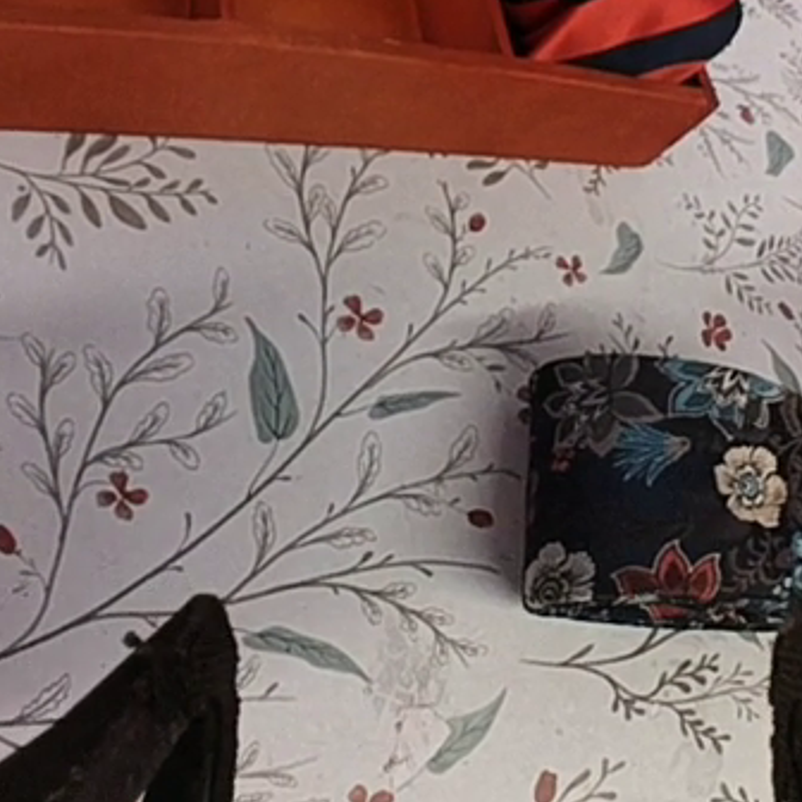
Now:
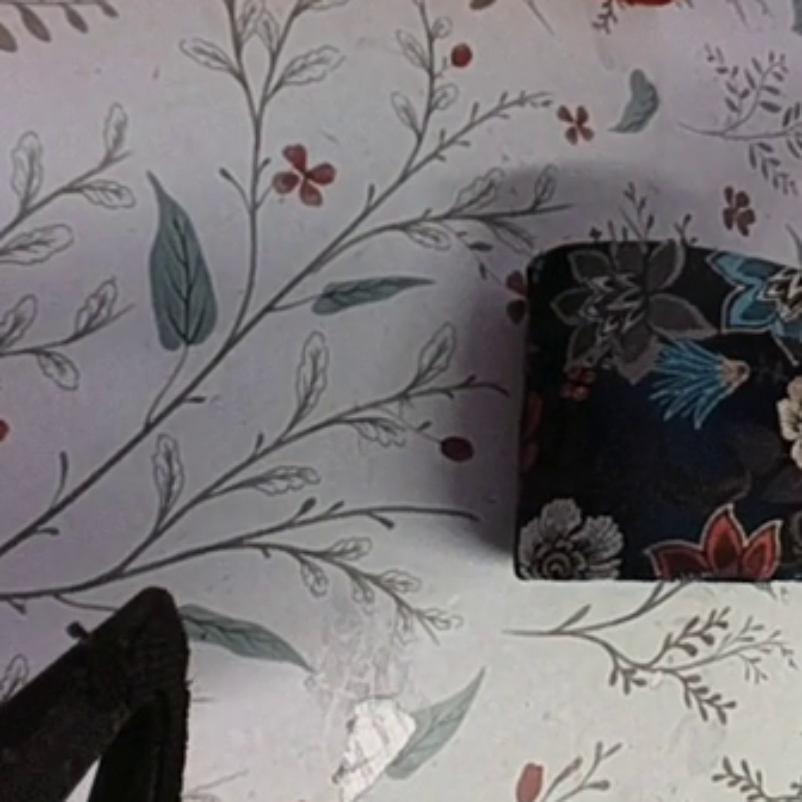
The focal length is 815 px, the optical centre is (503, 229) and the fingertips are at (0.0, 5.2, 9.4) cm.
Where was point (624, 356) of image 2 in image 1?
[594, 437]
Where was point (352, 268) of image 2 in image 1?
[397, 385]
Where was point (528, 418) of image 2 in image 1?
[530, 490]
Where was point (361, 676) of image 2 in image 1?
[407, 688]
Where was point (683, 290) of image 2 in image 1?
[638, 387]
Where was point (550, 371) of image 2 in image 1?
[543, 452]
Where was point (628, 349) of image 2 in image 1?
[598, 432]
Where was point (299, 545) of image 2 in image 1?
[360, 585]
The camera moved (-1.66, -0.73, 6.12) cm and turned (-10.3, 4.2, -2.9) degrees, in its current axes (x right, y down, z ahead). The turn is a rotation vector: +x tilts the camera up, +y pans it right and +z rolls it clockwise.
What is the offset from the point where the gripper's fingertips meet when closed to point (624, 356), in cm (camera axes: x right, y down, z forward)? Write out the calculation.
Match in image 1: (594, 437)
Lens distortion: small
Corrected for the turn = (594, 437) rotated by (10.3, -4.2, 2.9) degrees = (525, 288)
Disparity in x = 525 - 624 = -99 px
Pixels from centre = 525 - 503 = 22 px
Depth = (focal length × move right - pixels from centre × move ahead) / disparity = (815 × (-1.66) - 22 × 6.12) / (-99) = (-1352.9 - 134.64) / (-99) = -1487.54 / (-99) = 15.0 cm
Right of the camera = (x - centre x) × depth / focal length = (624 - 503) × 15.0 / 815 = 2.2 cm
Down from the camera = (y - centre y) × depth / focal length = (356 - 229) × 15.0 / 815 = 2.3 cm
Offset = (right, down, depth) - fingertips = (2.2, 2.3, 15.0) - (0.0, 5.2, 9.4) = (2.2, -2.9, 5.6) cm
Would the fingertips close on that exact spot? no
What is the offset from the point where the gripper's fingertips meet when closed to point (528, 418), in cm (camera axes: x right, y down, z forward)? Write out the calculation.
Match in image 1: (530, 490)
Lens distortion: too large to triangulate
Depth ≈ 16.5 cm
Right of the camera = (x - centre x) × depth / focal length = (528 - 503) × 16.5 / 815 = 0.5 cm
Down from the camera = (y - centre y) × depth / focal length = (418 - 229) × 16.5 / 815 = 3.8 cm
Offset = (right, down, depth) - fingertips = (0.5, 3.8, 16.5) - (0.0, 5.2, 9.4) = (0.5, -1.4, 7.1) cm
Would the fingertips close on that exact spot? no
